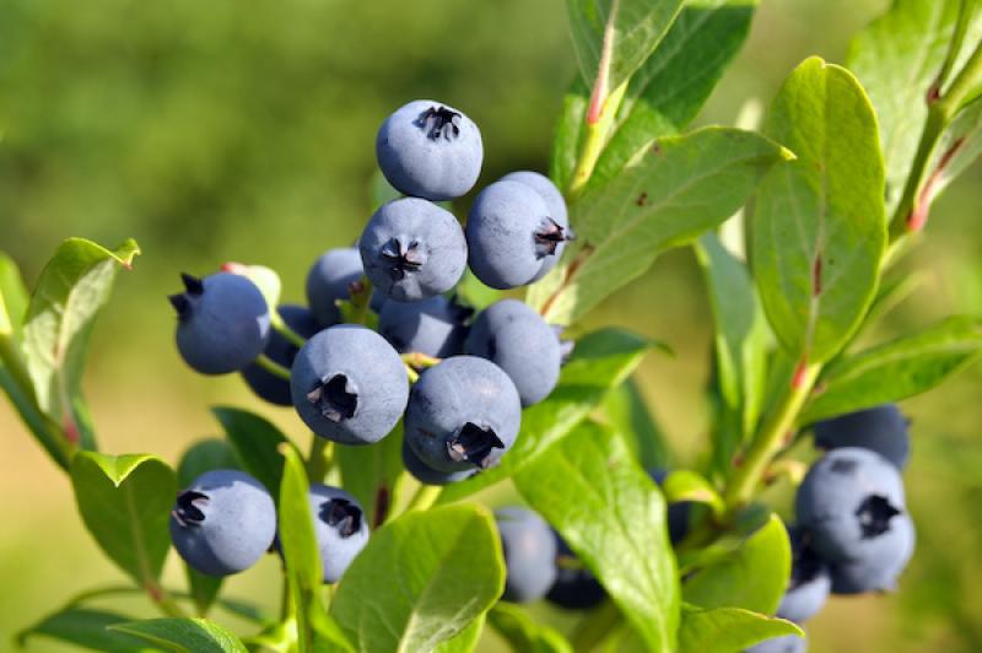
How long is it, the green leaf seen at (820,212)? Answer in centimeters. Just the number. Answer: 4.0
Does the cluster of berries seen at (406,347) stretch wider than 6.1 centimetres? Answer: No
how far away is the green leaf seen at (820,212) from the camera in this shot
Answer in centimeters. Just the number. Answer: 22.9
